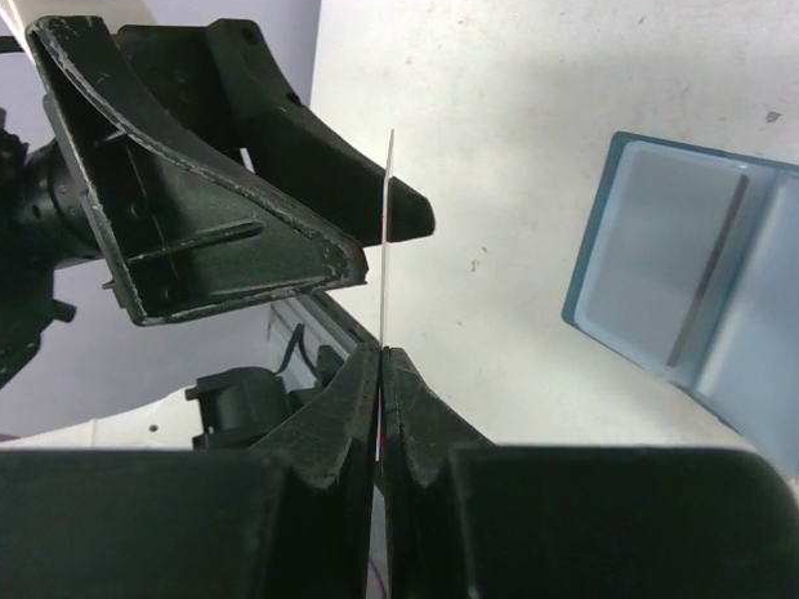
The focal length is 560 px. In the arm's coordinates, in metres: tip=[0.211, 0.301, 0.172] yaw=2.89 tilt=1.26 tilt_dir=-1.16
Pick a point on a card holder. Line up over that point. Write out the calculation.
Card holder: at (726, 263)
Where the gripper would land: (723, 331)
Offset right in the image: about 0.001 m
Offset up in the image: about 0.027 m
Image right, in the arm's axes = (cos(yaw), sin(yaw)) = (cos(2.89), sin(2.89)) = (-0.969, 0.249)
Image up, in the arm's axes = (-sin(yaw), cos(yaw)) = (-0.249, -0.969)
Move = offset right * image right + offset up * image up = 0.001 * (-0.969, 0.249) + 0.027 * (-0.249, -0.969) = (-0.008, -0.026) m
New position = tip + move = (0.211, 0.301) + (-0.008, -0.026) = (0.203, 0.275) m
Length of the move = sqrt((-0.008)^2 + (-0.026)^2) = 0.027 m
Lined up before the move (within 0.02 m)? 0.027 >= 0.02, so no
